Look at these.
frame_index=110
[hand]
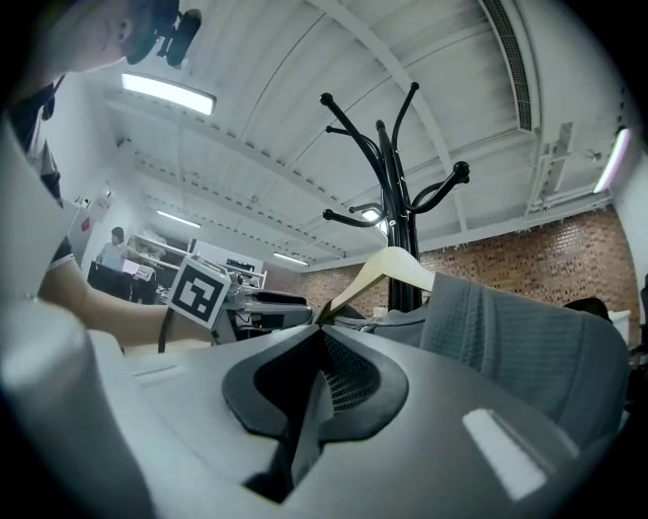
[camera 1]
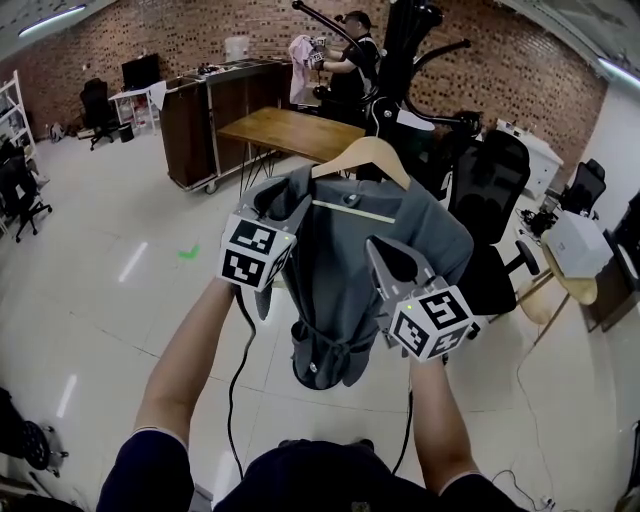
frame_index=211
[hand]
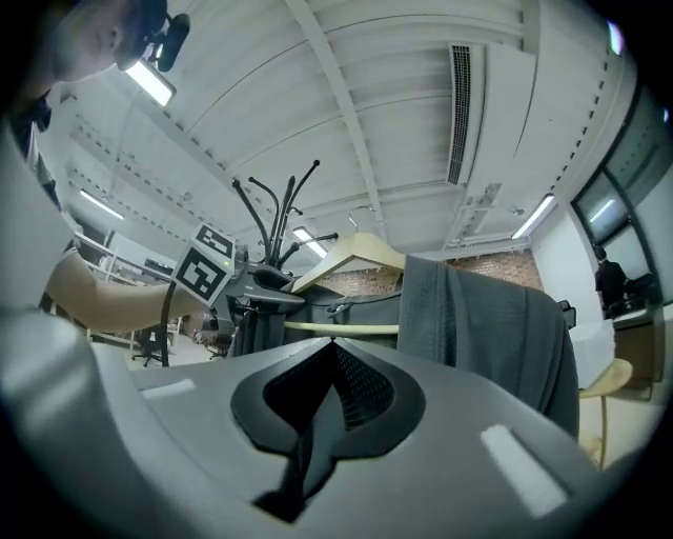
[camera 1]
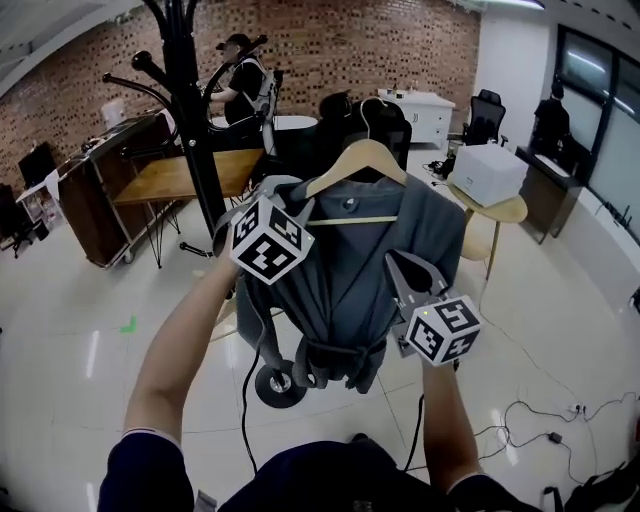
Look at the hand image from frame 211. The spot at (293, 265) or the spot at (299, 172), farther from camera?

the spot at (293, 265)

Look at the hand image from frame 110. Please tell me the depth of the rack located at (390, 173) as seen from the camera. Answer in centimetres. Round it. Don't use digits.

twenty-seven centimetres

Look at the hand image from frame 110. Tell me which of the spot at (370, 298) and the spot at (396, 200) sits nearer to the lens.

the spot at (396, 200)

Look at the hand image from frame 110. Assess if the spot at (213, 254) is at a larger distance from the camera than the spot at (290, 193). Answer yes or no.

yes

